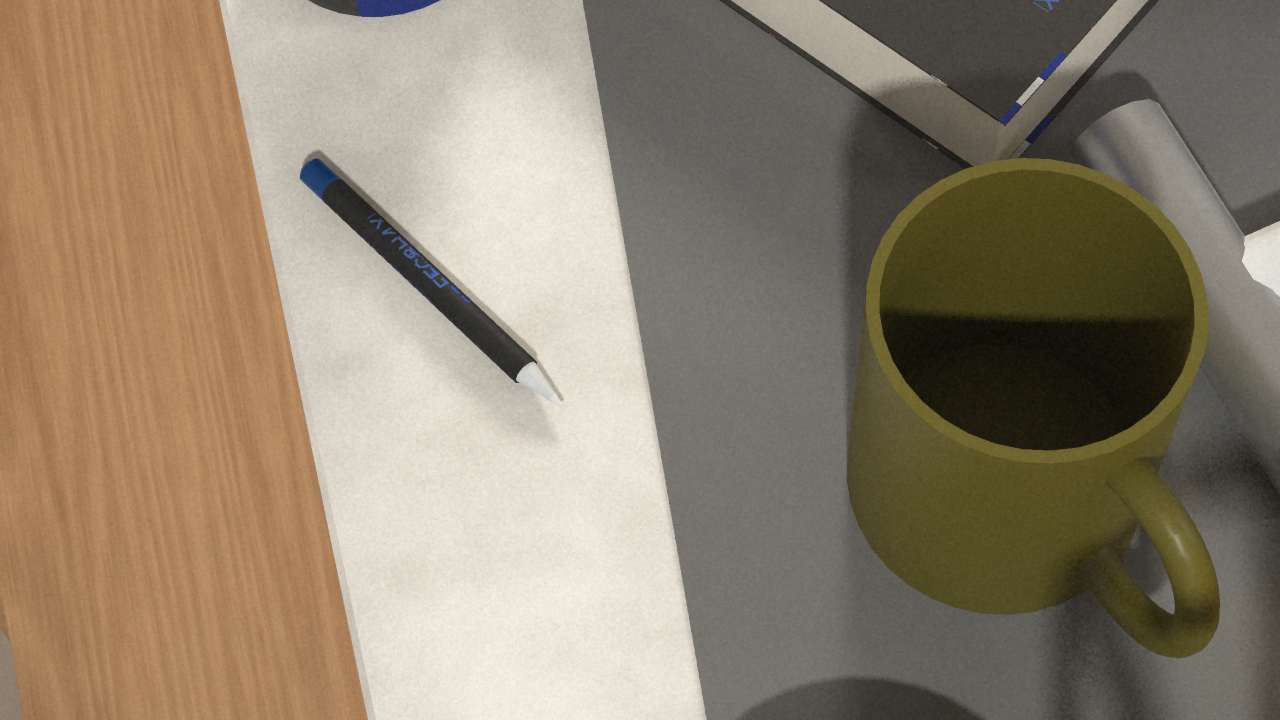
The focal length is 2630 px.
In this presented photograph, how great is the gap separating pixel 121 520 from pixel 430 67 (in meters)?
0.941

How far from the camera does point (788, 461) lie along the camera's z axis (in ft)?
2.190

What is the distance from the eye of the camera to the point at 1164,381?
0.616 meters

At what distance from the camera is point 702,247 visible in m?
0.694

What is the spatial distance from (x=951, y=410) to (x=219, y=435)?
1.023 meters

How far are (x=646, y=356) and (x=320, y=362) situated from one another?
85 millimetres

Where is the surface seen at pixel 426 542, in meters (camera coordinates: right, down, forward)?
(-0.054, 0.046, 0.662)

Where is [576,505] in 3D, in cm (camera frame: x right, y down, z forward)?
(-1.6, 3.7, 66.6)

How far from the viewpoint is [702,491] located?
0.665 meters

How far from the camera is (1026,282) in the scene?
643mm

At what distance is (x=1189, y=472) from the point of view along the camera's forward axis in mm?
663

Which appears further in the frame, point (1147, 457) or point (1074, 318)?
point (1074, 318)

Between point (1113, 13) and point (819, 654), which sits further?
point (1113, 13)

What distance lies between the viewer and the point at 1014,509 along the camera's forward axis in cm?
58.7

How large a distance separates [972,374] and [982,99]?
7.0cm

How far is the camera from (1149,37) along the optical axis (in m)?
0.719

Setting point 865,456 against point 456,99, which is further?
point 456,99
